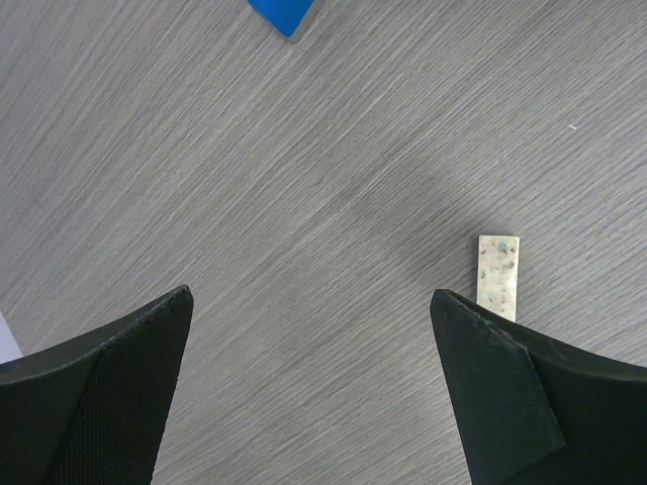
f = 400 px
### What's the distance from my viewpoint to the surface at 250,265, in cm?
28.3 centimetres

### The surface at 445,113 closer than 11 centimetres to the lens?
No

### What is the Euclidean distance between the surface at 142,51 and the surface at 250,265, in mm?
195 millimetres

